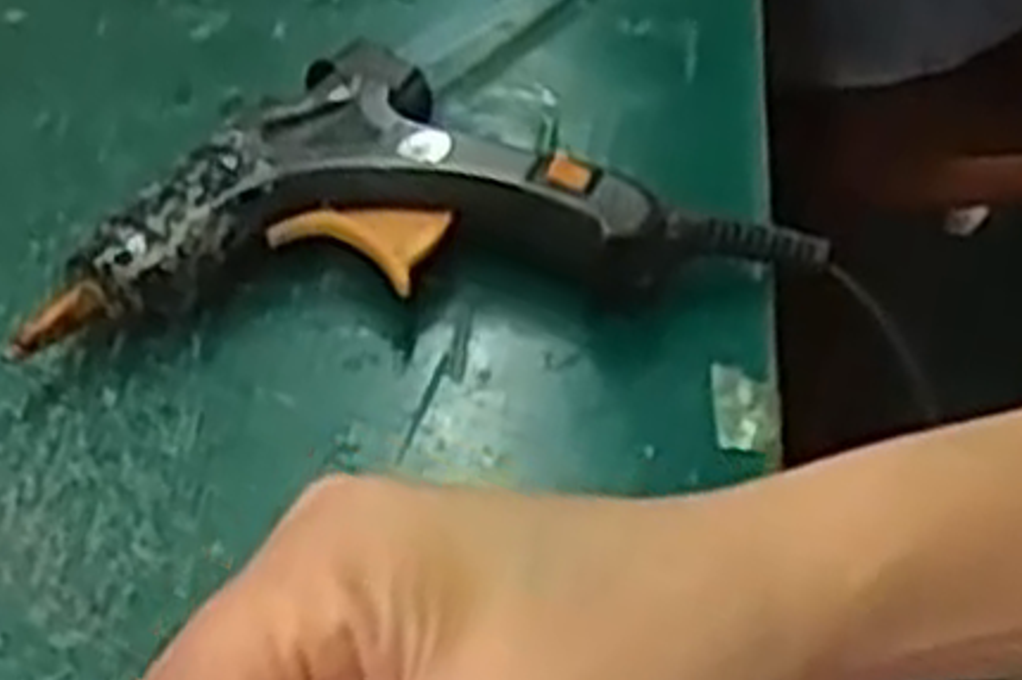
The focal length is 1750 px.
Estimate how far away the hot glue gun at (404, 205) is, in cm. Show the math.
Opposite edges: (14, 334), (830, 256)
True size ~ 19.3 cm
Size in pixels = sqrt((830 - 14)**2 + (334 - 256)**2) = 820 px
Depth = focal length * true size / size in pixels = 1750 * 19.3 / 820 = 41.2 cm
